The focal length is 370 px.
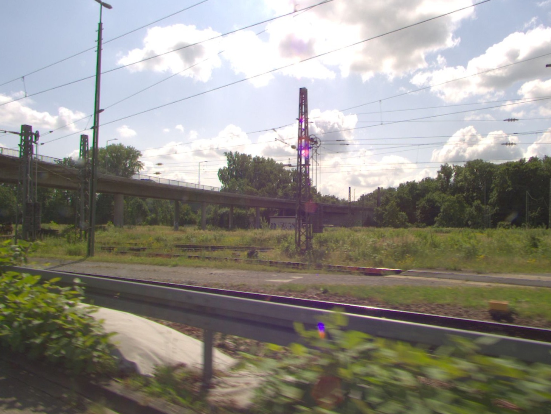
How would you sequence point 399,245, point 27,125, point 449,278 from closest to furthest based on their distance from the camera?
point 449,278 → point 399,245 → point 27,125

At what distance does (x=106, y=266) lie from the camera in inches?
572

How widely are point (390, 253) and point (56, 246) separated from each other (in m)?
18.4

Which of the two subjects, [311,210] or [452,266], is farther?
[311,210]

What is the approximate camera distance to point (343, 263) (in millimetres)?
16703

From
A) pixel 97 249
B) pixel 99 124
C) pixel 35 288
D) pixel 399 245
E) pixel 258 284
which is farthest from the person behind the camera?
pixel 97 249

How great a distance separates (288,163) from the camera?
2468 cm

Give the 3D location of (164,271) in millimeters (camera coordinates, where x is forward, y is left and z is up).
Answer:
(13022, 3744, -2130)

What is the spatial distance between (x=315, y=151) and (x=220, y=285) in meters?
14.7

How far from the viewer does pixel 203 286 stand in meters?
9.65

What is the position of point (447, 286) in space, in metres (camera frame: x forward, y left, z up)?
(9.37, -4.53, -2.00)

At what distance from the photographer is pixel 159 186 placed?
225ft

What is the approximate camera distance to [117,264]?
14.6 m

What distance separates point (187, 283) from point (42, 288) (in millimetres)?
5999

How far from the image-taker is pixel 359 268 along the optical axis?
13984 mm

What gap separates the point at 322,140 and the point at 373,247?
6.32 m

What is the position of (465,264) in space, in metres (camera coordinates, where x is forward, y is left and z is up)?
(14.80, -7.93, -2.31)

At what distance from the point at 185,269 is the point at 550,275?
42.7ft

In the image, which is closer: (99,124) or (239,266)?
(239,266)

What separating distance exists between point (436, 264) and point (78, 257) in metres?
16.2

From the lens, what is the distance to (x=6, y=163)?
145 ft

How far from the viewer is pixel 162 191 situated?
233 ft

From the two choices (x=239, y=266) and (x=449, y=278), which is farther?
(x=239, y=266)
